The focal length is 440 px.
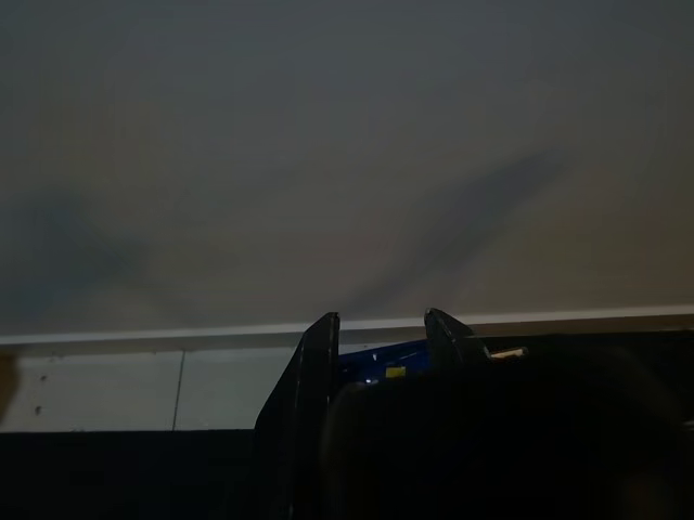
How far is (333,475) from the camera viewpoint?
7.5 cm

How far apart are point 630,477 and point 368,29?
29.2 cm

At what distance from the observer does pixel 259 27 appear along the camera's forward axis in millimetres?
282

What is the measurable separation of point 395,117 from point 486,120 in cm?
7.6

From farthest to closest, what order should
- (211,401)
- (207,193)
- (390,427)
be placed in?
(211,401) → (207,193) → (390,427)

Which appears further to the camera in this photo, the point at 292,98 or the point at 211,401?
the point at 211,401

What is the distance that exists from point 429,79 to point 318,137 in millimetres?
101

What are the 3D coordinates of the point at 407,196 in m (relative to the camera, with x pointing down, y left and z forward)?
(-0.064, -0.058, 0.444)

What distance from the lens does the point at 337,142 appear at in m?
0.374

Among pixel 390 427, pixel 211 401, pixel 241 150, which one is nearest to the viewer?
pixel 390 427

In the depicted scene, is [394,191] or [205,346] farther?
[205,346]

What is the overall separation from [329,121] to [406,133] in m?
0.066

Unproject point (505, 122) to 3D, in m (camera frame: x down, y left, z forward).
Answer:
(-0.114, -0.130, 0.363)

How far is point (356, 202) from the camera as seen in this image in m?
0.448

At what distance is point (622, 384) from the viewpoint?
0.242ft

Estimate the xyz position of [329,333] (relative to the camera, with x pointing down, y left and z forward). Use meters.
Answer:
(0.018, 0.005, 0.110)

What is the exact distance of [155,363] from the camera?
0.838 meters

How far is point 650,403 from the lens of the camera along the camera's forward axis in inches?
2.75

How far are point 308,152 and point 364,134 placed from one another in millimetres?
52

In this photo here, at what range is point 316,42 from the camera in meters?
0.293

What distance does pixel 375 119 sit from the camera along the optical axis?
354 millimetres

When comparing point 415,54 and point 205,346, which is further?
point 205,346

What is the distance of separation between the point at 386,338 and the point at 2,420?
2.388ft
